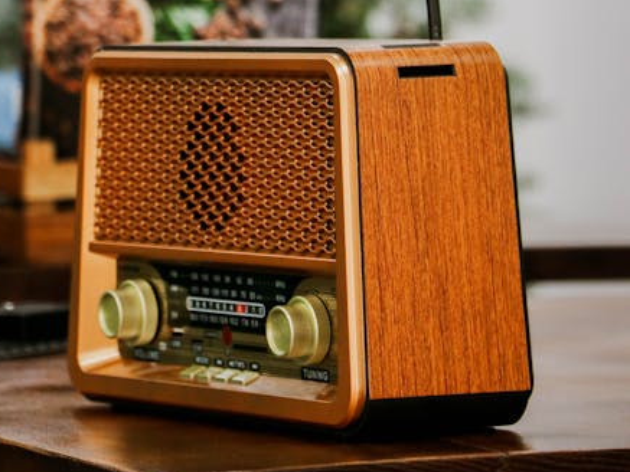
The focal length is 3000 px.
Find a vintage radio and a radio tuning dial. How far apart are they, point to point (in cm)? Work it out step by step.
Vintage radio: at (307, 223), depth ≈ 97.1 cm
Radio tuning dial: at (300, 328), depth ≈ 96.4 cm
Difference in the image plane ≈ 3.3 cm
Depth difference = 97.1 − 96.4 = 0.7 cm
Distance = √(difference in the image plane² + depth difference²) = √(3.3² + 0.7²) = 3.4 cm
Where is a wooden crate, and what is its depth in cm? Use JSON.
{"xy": [5, 203], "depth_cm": 141.3}
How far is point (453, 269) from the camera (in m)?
0.968
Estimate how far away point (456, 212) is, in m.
0.971
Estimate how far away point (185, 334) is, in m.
1.013
